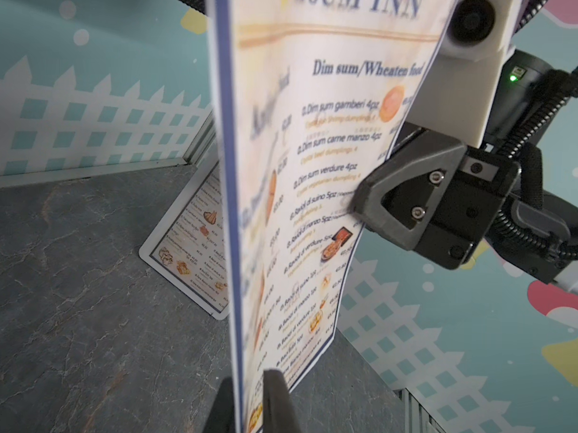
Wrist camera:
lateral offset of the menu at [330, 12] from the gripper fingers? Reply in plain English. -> Lining my fingers up with the menu at [330, 12] takes a sideways move of 0.9 inches to the right.
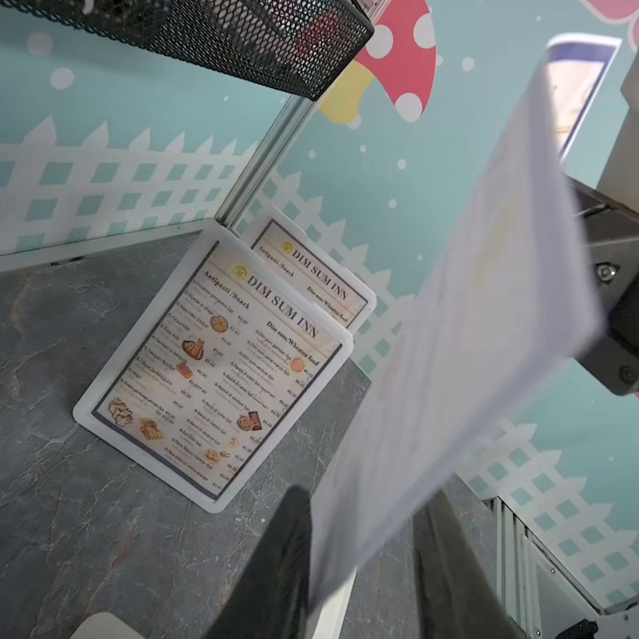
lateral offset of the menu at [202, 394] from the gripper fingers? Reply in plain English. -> Lining my fingers up with the menu at [202, 394] takes a sideways move of 5.7 inches to the left.
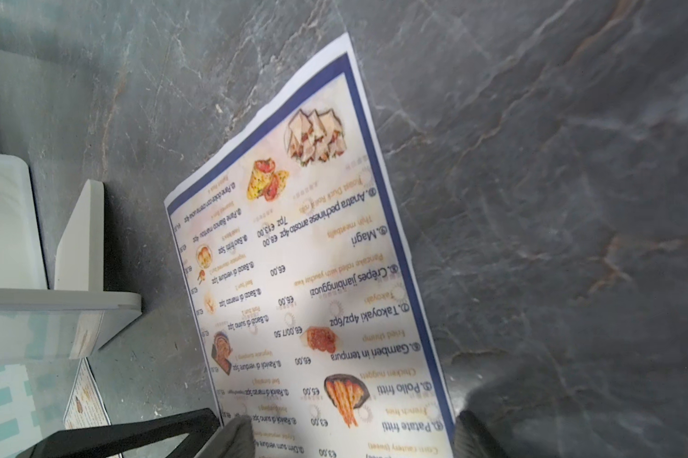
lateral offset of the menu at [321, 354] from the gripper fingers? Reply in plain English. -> Lining my fingers up with the menu at [321, 354] takes a sideways move of 0.5 inches to the left.
